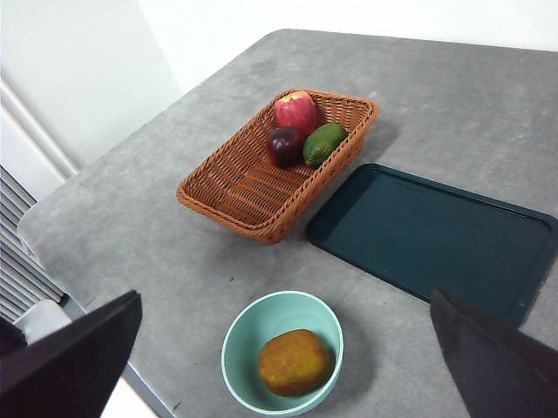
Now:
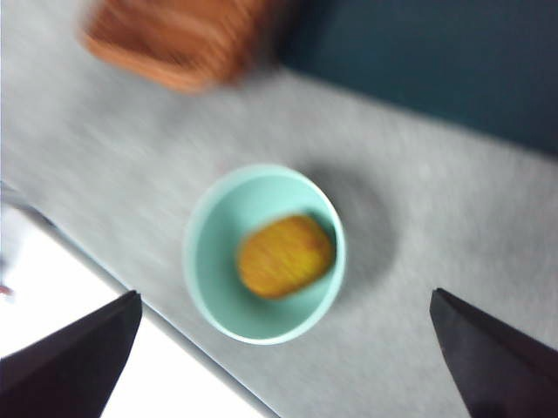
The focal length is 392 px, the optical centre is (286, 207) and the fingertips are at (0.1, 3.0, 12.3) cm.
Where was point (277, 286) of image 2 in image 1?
[288, 377]
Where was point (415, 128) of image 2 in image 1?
[394, 292]
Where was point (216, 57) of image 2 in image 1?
[276, 223]
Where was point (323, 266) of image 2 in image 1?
[324, 372]
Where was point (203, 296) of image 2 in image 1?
[229, 376]
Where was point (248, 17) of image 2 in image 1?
[302, 205]
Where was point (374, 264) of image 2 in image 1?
[358, 384]
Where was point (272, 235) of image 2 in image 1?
[290, 338]
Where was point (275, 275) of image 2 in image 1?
[287, 369]
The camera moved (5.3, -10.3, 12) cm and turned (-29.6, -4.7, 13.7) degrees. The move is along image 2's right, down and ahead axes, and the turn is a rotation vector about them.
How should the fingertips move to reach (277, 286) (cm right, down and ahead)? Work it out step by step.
In image 1: (288, 377)
Lens distortion: small
With the camera's turn undone = (288, 377) rotated by (29.6, 4.7, -13.7) degrees = (333, 158)
Parallax in y = 158 - 286 = -128 px
Pixels from centre = 158 - 207 = -49 px
Depth = (focal length * move down - pixels from centre * move ahead) / parallax = (392 * (-10.3) - (-49) * 12) / (-128) = (-4037.6 - (-588)) / (-128) = -3449.6 / (-128) = 26.9 cm
Right of the camera = (x - centre x) * depth / focal length = (277 - 286) * 26.9 / 392 = -0.6 cm
Down from the camera = (y - centre y) * depth / focal length = (286 - 207) * 26.9 / 392 = 5.4 cm
From the fingertips = (right, down, depth) - fingertips = (-0.6, 5.4, 26.9) - (0.1, 3.0, 12.3) = (-0.7, 2.4, 14.6) cm
Between the fingers? no
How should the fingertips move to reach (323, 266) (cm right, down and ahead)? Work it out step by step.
In image 1: (324, 372)
Lens distortion: small
With the camera's turn undone = (324, 372) rotated by (29.6, 4.7, -13.7) degrees = (366, 146)
Parallax in y = 146 - 266 = -120 px
Pixels from centre = 146 - 207 = -61 px
Depth = (focal length * move down - pixels from centre * move ahead) / parallax = (392 * (-10.3) - (-61) * 12) / (-120) = (-4037.6 - (-732)) / (-120) = -3305.6 / (-120) = 27.5 cm
Right of the camera = (x - centre x) * depth / focal length = (323 - 286) * 27.5 / 392 = 2.6 cm
Down from the camera = (y - centre y) * depth / focal length = (266 - 207) * 27.5 / 392 = 4.1 cm
From the fingertips = (right, down, depth) - fingertips = (2.6, 4.1, 27.5) - (0.1, 3.0, 12.3) = (2.5, 1.1, 15.2) cm
Between the fingers? no
